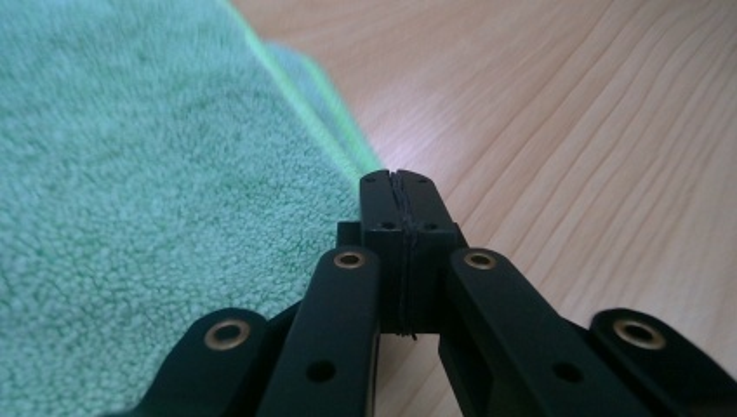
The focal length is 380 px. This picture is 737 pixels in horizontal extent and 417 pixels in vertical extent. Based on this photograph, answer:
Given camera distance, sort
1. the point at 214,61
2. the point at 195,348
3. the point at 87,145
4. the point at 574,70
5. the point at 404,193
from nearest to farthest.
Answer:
the point at 195,348 → the point at 404,193 → the point at 87,145 → the point at 214,61 → the point at 574,70

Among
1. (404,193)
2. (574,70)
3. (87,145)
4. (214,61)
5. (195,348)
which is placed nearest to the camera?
(195,348)

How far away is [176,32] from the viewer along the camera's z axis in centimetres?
15.1

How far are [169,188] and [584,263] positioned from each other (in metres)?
0.147

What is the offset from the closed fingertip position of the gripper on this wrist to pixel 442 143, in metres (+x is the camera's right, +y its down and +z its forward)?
(0.024, -0.021, 0.040)

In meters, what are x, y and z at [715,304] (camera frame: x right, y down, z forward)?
(0.127, 0.035, 0.137)

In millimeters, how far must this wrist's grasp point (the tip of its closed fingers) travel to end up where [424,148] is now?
45

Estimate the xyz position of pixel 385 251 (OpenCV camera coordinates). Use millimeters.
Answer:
(3, 9, 80)

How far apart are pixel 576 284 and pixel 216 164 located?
13.2cm

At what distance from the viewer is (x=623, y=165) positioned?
15.7 centimetres

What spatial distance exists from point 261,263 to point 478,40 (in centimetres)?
13.9

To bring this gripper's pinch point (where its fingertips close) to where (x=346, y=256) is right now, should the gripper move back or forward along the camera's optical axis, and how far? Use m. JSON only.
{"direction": "back", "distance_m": 0.032}

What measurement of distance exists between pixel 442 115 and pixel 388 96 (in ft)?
0.076

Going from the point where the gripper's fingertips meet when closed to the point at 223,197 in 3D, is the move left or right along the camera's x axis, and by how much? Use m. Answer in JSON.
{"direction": "left", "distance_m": 0.053}

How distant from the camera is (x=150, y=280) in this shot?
0.112m

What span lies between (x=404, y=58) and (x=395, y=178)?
0.269 ft

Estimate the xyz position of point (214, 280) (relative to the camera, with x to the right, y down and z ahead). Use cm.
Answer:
(-4.7, 2.2, 11.5)

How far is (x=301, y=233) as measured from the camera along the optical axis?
125 millimetres

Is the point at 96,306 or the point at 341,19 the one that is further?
the point at 341,19

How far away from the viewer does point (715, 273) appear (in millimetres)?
142

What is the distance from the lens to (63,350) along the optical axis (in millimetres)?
102

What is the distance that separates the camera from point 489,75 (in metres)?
0.167

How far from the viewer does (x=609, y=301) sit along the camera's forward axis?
0.430 ft

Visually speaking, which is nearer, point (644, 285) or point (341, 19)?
point (644, 285)

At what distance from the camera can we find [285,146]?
0.449 ft

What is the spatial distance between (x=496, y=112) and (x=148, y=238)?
13.8 centimetres

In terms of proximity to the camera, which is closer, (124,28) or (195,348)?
(195,348)
